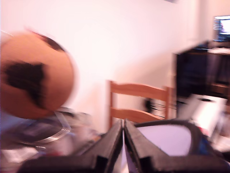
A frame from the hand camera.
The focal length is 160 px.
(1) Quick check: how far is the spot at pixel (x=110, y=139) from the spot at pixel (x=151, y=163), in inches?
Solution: about 1.7 inches
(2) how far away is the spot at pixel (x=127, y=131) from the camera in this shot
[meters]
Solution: about 0.107 meters
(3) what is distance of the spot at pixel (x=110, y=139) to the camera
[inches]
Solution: about 3.8 inches
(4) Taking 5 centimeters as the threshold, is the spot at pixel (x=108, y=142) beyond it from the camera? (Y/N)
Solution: Y
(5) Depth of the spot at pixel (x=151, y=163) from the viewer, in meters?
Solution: about 0.055 meters
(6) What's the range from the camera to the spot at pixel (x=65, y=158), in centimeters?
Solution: about 5.7 centimeters
